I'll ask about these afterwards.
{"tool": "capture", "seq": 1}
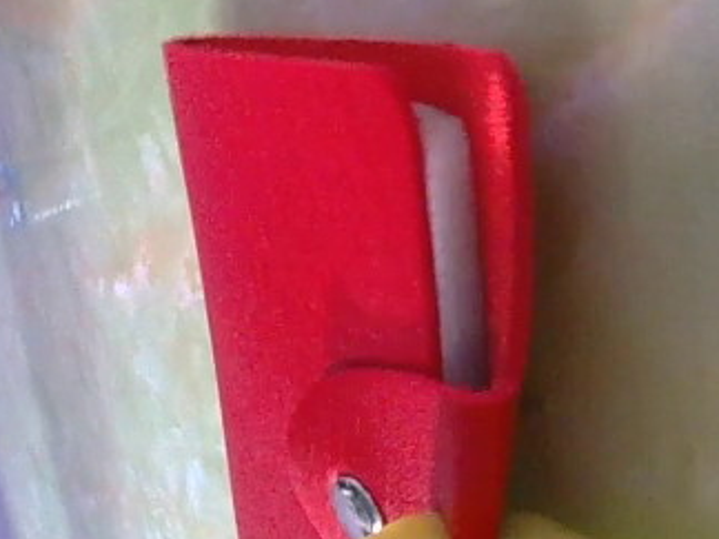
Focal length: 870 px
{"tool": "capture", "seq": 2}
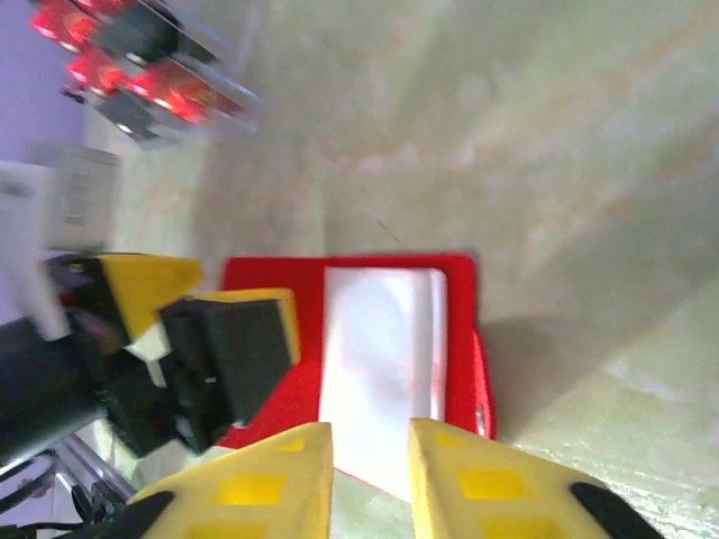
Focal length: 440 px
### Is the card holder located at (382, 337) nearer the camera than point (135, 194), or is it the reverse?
the card holder located at (382, 337)

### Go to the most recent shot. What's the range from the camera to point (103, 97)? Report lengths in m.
0.368 m

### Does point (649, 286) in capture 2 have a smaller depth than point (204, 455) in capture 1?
yes

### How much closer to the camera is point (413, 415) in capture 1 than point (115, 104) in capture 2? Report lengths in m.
0.265 m

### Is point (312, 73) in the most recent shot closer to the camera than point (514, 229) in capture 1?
no

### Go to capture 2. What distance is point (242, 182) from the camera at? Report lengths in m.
0.299 m

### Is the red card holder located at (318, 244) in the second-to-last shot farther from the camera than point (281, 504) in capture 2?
yes

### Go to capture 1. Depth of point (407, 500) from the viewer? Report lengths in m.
0.098 m

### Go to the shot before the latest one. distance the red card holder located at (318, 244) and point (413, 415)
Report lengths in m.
0.027 m

